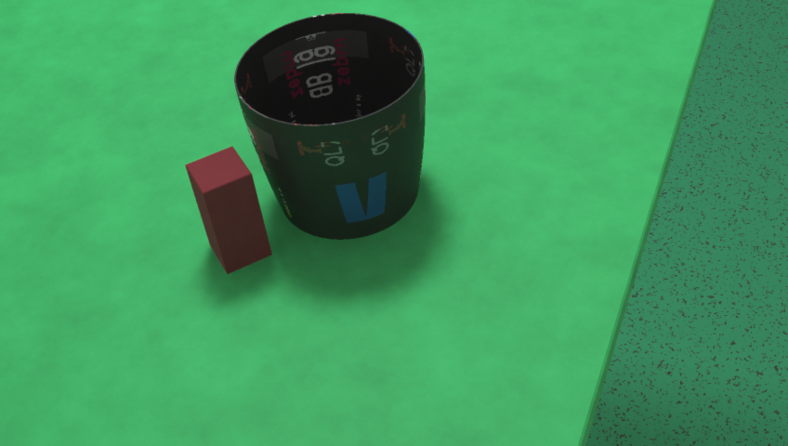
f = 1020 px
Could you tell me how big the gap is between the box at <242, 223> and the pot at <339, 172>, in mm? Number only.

18

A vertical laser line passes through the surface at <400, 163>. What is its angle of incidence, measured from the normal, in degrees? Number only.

84

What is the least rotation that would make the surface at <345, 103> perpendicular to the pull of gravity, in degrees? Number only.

82

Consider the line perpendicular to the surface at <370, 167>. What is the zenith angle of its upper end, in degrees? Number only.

85

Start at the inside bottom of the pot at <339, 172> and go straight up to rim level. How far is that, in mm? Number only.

138

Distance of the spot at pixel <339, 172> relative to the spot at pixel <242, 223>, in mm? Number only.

100

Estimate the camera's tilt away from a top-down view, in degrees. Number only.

46

